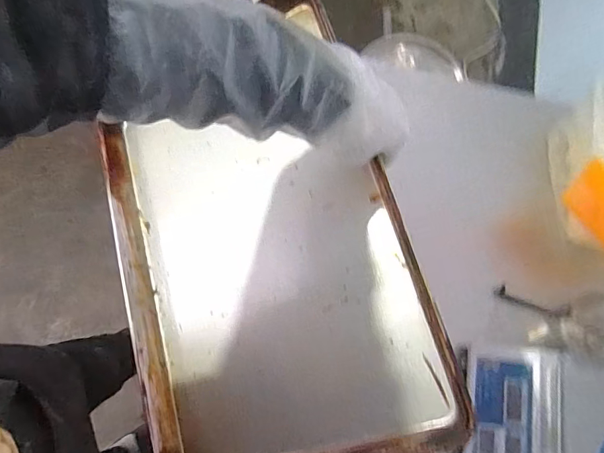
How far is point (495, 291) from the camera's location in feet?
2.53

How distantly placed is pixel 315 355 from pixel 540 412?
344mm

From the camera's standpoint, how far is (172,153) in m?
0.68

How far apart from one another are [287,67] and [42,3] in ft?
0.61

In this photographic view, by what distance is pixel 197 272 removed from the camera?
0.64m

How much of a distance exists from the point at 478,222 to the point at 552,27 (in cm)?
123.6

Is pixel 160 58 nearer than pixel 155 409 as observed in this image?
Yes

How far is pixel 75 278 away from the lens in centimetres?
149.8

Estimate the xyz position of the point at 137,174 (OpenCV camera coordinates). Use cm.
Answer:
(-27.0, -8.4, 69.9)

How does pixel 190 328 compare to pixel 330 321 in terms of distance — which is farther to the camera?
pixel 190 328

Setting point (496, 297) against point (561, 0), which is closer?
point (496, 297)

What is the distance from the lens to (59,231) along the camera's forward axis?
1.55 meters

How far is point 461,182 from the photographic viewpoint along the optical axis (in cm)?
104.5

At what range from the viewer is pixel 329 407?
20.36 inches

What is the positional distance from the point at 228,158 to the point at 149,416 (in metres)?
0.38

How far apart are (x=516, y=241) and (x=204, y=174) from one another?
2.428 feet

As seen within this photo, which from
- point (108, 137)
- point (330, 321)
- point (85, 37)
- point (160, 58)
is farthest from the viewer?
point (108, 137)

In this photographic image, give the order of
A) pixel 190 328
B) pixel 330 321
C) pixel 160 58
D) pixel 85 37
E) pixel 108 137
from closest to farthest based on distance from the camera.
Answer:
pixel 85 37 < pixel 160 58 < pixel 330 321 < pixel 190 328 < pixel 108 137

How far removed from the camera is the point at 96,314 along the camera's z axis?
143.2 cm

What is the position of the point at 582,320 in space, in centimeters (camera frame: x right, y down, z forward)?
(44.7, 15.1, 71.7)

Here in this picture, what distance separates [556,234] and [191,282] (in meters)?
0.80

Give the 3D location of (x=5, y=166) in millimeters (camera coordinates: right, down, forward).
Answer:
(-1069, -215, 1508)

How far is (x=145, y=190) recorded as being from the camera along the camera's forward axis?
2.260ft
